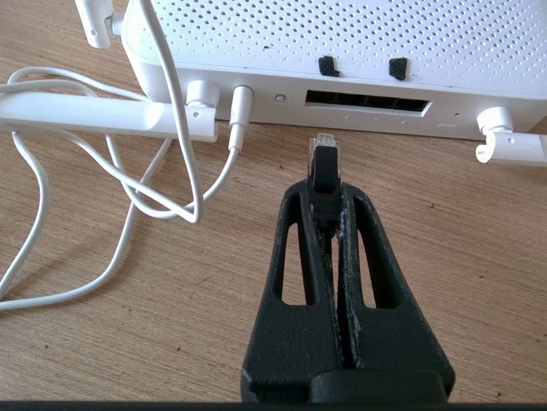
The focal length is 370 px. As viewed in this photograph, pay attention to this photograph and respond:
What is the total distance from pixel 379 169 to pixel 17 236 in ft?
0.501

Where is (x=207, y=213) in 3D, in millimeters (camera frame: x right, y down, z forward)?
(-28, 4, 157)

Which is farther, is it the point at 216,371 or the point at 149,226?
the point at 149,226

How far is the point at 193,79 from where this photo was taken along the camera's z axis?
0.149m

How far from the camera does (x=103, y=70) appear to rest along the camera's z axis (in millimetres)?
186

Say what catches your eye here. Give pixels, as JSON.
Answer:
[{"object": "ethernet cable", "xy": [324, 164]}]

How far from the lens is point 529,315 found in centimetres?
14.2

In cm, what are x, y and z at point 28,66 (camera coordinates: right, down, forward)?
(-11.8, -6.7, 18.5)

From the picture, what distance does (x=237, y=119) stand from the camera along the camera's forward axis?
146mm

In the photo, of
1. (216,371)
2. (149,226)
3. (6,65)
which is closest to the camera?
(216,371)

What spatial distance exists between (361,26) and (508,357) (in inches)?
5.61

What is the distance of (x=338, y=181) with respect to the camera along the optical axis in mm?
119

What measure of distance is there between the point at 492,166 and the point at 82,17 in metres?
0.195

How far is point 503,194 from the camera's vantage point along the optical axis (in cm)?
16.4

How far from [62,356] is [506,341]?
0.165m

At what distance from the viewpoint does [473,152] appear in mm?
172

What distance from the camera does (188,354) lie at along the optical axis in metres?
0.135
